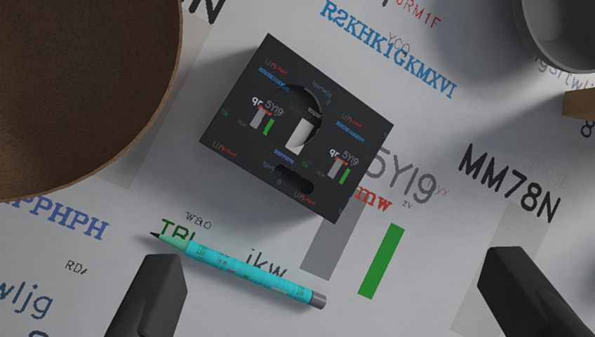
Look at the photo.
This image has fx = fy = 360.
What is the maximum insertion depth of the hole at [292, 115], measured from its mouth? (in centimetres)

0.4

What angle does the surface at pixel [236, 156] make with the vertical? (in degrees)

90

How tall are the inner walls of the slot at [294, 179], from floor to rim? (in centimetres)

0.5

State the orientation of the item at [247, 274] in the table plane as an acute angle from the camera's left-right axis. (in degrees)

27

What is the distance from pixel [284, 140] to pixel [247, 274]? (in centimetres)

9.3

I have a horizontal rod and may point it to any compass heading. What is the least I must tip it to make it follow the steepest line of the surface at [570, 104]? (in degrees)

90

